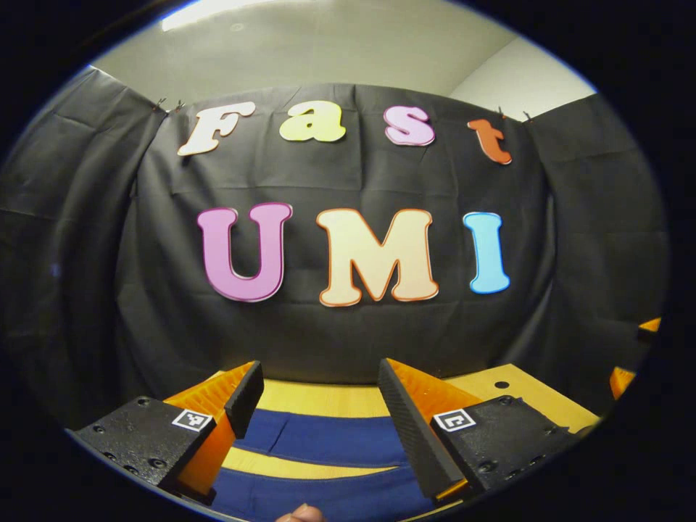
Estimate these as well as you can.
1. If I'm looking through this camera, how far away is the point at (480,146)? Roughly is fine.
591 mm
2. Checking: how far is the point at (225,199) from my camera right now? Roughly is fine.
571 mm
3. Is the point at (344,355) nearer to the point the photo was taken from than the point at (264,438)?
Nope
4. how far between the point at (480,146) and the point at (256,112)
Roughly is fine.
748 mm
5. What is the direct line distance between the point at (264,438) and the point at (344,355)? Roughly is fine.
332 mm
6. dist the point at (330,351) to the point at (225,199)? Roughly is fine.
569 mm
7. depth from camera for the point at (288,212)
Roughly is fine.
561 mm
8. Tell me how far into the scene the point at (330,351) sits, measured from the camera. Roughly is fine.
588 mm
